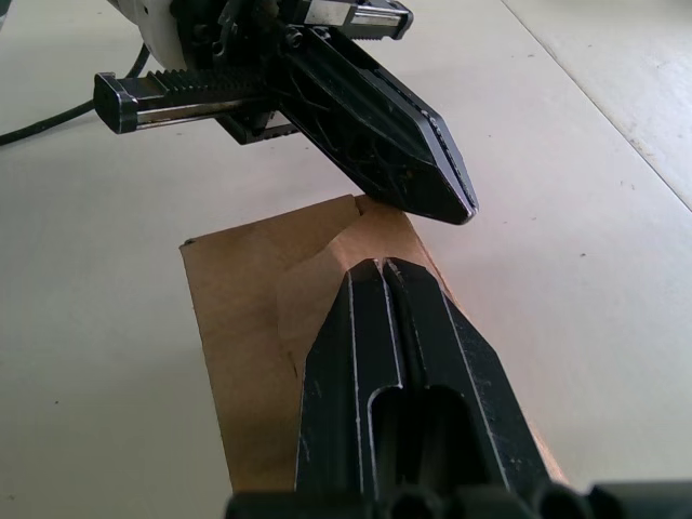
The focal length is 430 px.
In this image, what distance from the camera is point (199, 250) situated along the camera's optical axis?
0.12 meters

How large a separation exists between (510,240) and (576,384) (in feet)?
0.23

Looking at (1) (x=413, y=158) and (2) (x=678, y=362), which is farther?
(2) (x=678, y=362)

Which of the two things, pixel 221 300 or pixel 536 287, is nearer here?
pixel 221 300

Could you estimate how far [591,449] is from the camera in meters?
0.15

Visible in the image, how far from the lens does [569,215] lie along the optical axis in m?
0.21

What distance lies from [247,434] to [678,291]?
198mm

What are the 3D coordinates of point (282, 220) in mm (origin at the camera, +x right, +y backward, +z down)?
(-20, -130, -12)

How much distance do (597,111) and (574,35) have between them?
84 mm

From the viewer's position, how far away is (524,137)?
0.24 metres

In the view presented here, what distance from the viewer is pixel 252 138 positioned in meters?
0.14

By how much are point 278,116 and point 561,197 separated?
0.15 meters

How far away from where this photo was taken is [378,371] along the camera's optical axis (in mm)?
62

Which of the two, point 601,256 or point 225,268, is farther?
point 601,256

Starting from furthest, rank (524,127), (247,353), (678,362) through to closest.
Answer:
(524,127), (678,362), (247,353)

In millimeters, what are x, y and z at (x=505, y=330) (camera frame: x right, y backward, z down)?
(66, -174, 30)

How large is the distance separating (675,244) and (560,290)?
0.07 metres

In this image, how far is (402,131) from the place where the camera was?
0.12 meters

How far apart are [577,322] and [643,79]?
0.650 ft

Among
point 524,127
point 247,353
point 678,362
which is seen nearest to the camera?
point 247,353

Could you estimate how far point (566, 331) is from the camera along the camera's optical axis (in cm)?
17.6

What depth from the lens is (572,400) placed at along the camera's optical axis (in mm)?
160

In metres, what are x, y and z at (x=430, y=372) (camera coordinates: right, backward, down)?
(0.012, -0.062, 0.017)
